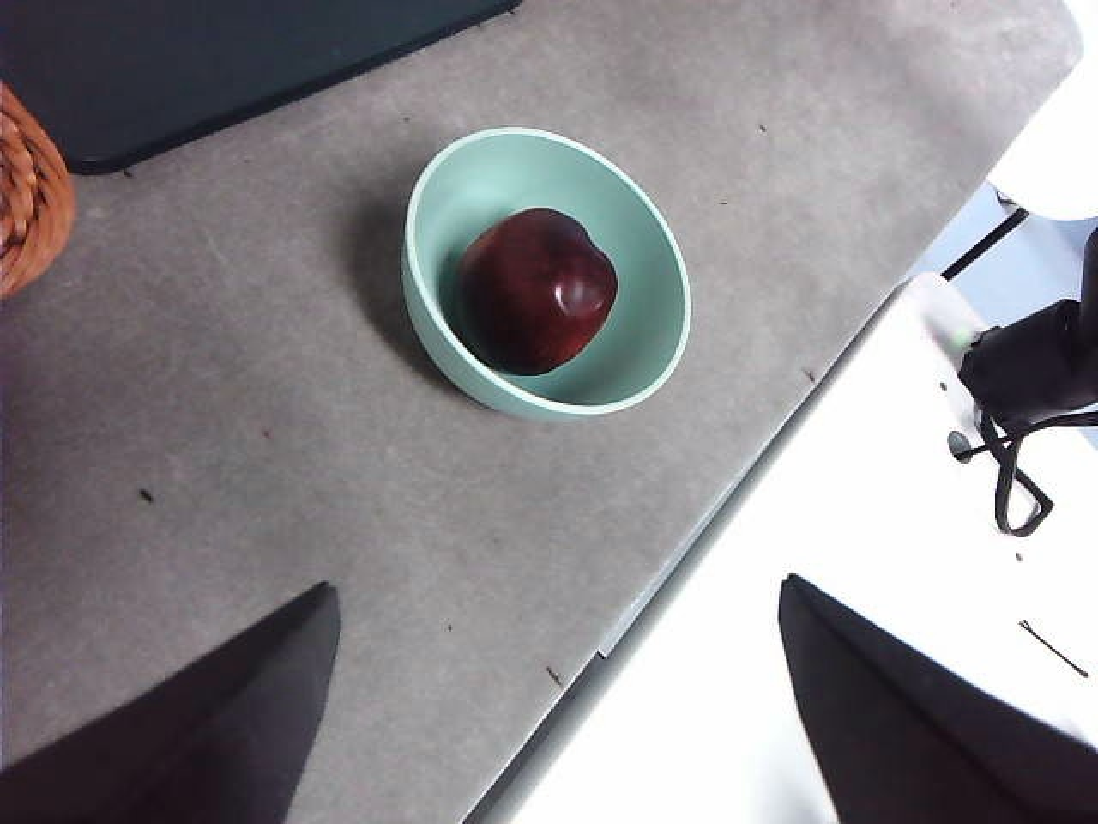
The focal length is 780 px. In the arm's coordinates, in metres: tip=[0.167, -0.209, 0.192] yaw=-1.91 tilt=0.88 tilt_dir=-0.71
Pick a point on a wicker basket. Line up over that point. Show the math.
Wicker basket: pixel (36, 187)
Spot straight below the gripper: (356, 702)
Error right in the image ≈ -0.115 m
Error up in the image ≈ 0.122 m
Image right, in the arm's axes = (cos(yaw), sin(yaw)) = (cos(-1.91), sin(-1.91)) = (-0.333, -0.943)
Image up, in the arm's axes = (-sin(yaw), cos(yaw)) = (0.943, -0.333)
Move = error right * image right + error up * image up = -0.115 * (-0.333, -0.943) + 0.122 * (0.943, -0.333) = (0.153, 0.068) m
Target = tip + move = (0.167, -0.209) + (0.153, 0.068) = (0.320, -0.141) m
Distance to move = sqrt(0.153^2 + 0.068^2) = 0.167 m
Lined up before moving (within 0.02 m)? 0.167 >= 0.02, so no
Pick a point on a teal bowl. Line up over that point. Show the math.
Teal bowl: pixel (498, 172)
Spot straight below the gripper: (356, 702)
Error right in the image ≈ 0.026 m
Error up in the image ≈ 0.202 m
Image right, in the arm's axes = (cos(yaw), sin(yaw)) = (cos(-1.91), sin(-1.91)) = (-0.333, -0.943)
Image up, in the arm's axes = (-sin(yaw), cos(yaw)) = (0.943, -0.333)
Move = error right * image right + error up * image up = 0.026 * (-0.333, -0.943) + 0.202 * (0.943, -0.333) = (0.182, -0.092) m
Target = tip + move = (0.167, -0.209) + (0.182, -0.092) = (0.349, -0.301) m
Distance to move = sqrt(0.182^2 + (-0.092)^2) = 0.204 m
Lined up before moving (within 0.02 m)? 0.204 >= 0.02, so no
